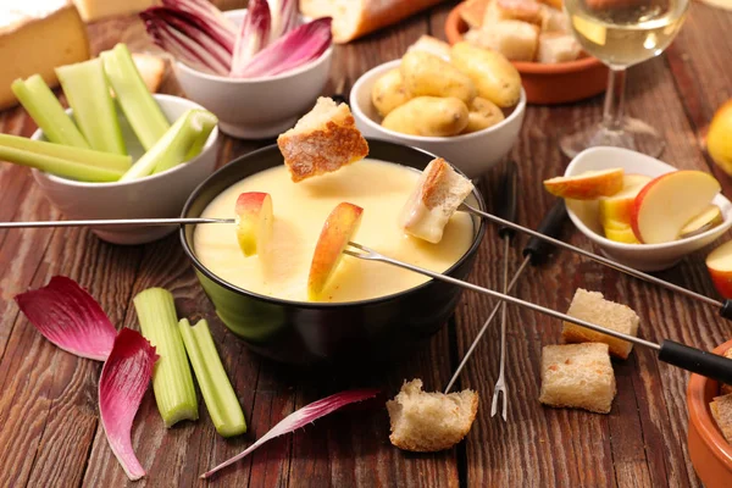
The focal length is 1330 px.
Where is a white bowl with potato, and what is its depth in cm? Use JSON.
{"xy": [442, 116], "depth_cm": 84.5}
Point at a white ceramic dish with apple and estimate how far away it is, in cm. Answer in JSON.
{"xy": [636, 250], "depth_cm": 80.9}
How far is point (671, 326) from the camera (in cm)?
79.6
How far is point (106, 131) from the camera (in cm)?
89.2
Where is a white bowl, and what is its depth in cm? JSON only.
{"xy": [137, 190], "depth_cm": 83.6}
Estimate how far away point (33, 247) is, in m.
0.88
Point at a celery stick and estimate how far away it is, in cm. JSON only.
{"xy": [168, 354], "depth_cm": 76.6}
